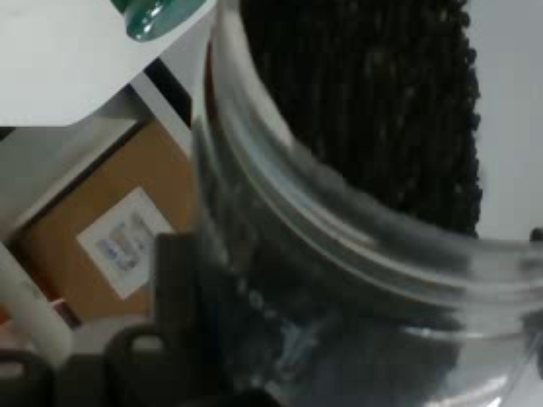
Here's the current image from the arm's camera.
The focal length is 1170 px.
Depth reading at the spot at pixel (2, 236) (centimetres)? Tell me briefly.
About 133 centimeters.

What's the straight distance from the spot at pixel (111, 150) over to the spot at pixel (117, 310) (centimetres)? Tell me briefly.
Just about 18 centimeters.

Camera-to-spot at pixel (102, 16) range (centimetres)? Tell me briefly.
Its depth is about 67 centimeters.

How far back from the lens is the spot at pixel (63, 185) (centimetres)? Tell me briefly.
Somewhere near 133 centimeters.

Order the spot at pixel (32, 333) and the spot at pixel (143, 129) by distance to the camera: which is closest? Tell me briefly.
The spot at pixel (32, 333).

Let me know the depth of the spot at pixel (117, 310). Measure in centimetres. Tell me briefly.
That's 132 centimeters.

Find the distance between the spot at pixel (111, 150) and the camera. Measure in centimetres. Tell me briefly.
I'd say 132 centimeters.

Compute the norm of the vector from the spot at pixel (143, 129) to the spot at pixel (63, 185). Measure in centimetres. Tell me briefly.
~12 centimeters

